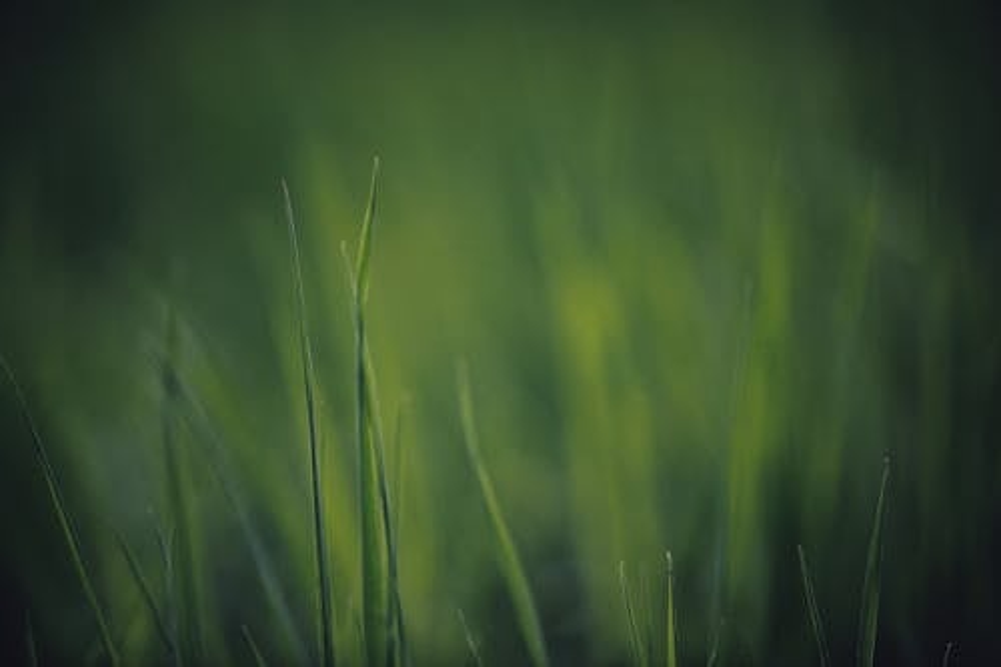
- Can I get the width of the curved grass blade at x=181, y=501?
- 0.5 cm
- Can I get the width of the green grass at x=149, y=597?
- 0.3 cm
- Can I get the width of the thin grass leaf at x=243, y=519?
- 0.3 cm
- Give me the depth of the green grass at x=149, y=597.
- 23.5 cm
